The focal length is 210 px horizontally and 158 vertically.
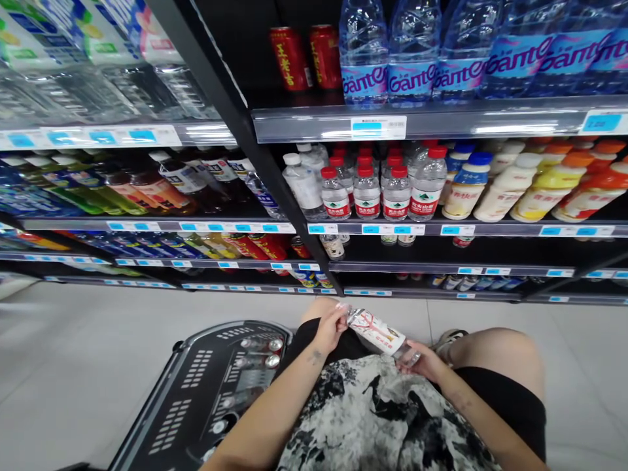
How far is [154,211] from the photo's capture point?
27.94 inches

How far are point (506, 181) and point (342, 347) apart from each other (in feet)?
1.990

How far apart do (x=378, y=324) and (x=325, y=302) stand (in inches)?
8.01

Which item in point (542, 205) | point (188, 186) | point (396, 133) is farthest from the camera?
point (188, 186)

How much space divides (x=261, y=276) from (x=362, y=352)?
0.911 metres

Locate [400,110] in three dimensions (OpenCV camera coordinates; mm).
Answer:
(125, -242, 279)

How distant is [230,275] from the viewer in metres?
1.340

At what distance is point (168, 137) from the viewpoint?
393 mm

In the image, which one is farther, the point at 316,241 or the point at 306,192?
the point at 316,241

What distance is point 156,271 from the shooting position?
1.375m

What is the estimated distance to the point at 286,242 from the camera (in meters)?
0.814

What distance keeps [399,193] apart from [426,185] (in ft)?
0.445

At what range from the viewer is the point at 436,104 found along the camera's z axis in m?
0.278

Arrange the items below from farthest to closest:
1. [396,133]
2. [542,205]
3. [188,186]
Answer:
[188,186]
[542,205]
[396,133]

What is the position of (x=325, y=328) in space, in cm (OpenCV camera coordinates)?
(2.9, 27.7, 48.2)

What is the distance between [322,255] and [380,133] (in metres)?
0.523

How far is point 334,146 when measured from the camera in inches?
19.47

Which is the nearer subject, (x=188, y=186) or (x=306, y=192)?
(x=306, y=192)

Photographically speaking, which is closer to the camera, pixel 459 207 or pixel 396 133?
pixel 396 133

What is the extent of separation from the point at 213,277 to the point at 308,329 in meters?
0.995

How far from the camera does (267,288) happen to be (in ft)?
3.938

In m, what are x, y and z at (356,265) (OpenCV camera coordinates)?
(0.172, 0.162, 0.824)

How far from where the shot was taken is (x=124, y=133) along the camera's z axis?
0.413 metres
